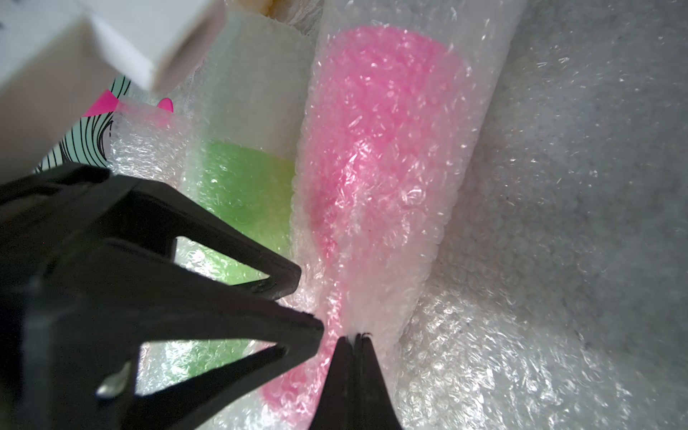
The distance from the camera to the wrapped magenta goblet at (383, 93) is ten centimetres.
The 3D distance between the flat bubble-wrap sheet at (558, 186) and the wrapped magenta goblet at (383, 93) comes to twelve centimetres.
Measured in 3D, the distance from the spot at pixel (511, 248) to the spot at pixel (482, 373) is seven centimetres.
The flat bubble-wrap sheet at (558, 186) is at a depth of fourteen centimetres.
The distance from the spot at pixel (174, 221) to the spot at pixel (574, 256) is twenty centimetres.
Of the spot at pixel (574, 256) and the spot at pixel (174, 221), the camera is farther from the spot at pixel (574, 256).
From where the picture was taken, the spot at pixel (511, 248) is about fifteen centimetres away.
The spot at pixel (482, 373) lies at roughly fifteen centimetres from the camera.
